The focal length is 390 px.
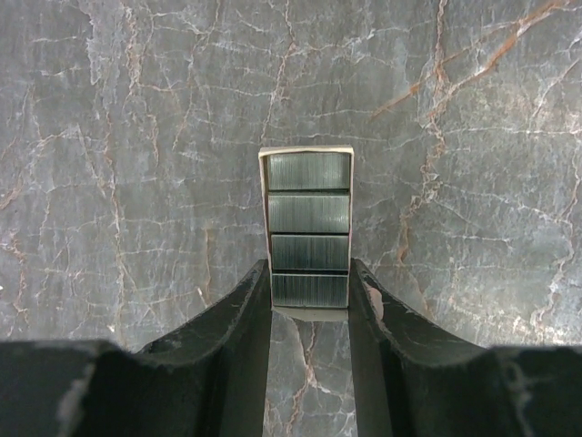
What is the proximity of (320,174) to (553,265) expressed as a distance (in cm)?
8.8

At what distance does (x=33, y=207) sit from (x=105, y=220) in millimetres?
45

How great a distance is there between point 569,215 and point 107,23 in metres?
0.202

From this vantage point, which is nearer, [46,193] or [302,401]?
[302,401]

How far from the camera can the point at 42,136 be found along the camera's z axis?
0.653 feet

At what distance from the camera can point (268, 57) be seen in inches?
6.15

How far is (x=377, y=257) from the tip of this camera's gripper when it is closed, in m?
0.027

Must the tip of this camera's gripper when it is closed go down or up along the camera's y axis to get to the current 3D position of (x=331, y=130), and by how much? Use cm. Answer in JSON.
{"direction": "up", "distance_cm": 5.3}

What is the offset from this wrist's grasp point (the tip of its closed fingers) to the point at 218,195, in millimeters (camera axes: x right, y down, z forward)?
(-38, -29, 22)

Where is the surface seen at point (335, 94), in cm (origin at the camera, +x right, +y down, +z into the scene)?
(1.7, -4.7, 14.9)

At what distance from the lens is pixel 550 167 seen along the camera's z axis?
0.128m

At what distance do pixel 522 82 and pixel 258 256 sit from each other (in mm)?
118

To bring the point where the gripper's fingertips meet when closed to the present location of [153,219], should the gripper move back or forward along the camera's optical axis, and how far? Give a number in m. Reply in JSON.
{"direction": "forward", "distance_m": 0.035}

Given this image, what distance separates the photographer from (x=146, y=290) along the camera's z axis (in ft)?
0.622

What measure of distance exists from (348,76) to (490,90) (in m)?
0.050

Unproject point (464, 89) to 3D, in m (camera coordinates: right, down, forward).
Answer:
(0.061, -0.045, 0.134)

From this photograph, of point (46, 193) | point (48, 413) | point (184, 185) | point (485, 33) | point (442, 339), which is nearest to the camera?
point (48, 413)

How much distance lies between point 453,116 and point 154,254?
5.54 inches

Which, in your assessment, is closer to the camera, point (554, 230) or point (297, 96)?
point (554, 230)

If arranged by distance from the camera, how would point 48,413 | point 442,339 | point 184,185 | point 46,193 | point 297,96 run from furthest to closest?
point 46,193 > point 184,185 > point 297,96 > point 442,339 > point 48,413

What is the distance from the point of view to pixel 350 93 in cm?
14.7

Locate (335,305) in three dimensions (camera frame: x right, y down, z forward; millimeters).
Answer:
(16, 30, 136)

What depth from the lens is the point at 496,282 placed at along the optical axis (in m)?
0.138

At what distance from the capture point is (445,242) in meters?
0.142

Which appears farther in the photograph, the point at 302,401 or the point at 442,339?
the point at 302,401

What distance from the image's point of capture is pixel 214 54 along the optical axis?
16.4 cm

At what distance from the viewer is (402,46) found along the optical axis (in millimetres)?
139
